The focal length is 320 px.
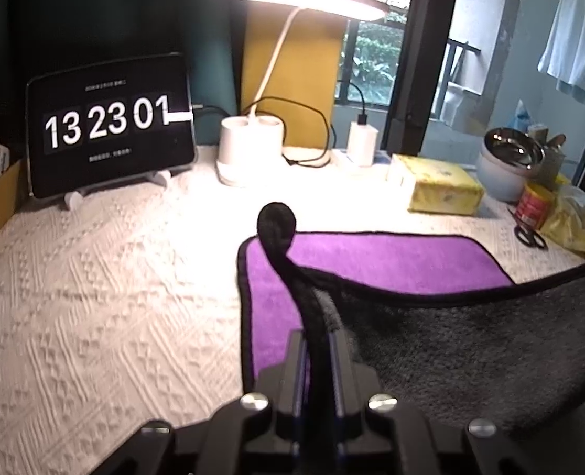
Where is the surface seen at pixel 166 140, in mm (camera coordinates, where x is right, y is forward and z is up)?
(-179, 417, 139)

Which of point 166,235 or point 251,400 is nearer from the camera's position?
point 251,400

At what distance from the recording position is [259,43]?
0.395 meters

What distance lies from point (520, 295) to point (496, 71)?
238.3cm

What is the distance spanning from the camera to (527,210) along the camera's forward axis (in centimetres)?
42.0

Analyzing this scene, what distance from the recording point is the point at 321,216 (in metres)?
0.388

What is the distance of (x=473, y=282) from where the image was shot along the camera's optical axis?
0.996 ft

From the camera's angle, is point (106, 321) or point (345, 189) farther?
point (345, 189)

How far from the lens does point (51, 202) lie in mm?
358

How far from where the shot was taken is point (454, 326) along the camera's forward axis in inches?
5.41

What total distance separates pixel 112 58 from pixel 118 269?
33.1 cm

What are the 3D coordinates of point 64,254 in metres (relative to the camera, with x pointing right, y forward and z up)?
(-0.247, 0.284, -0.013)

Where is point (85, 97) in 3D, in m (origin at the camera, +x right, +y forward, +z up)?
(-0.288, 0.348, 0.198)

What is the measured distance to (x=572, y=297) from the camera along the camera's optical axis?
0.146 metres

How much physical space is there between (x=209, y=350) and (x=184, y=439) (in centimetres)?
16.5

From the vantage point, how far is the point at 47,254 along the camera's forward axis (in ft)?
0.912

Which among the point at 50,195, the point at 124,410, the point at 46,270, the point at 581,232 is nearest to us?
the point at 124,410

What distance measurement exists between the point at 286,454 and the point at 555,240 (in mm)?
542

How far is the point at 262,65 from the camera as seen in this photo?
41.7 centimetres

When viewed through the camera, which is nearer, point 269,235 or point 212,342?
point 269,235

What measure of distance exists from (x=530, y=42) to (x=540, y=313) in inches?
99.91

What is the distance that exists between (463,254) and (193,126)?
0.402 m

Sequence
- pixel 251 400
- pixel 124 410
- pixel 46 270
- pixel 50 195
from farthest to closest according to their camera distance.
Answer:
pixel 50 195
pixel 46 270
pixel 124 410
pixel 251 400
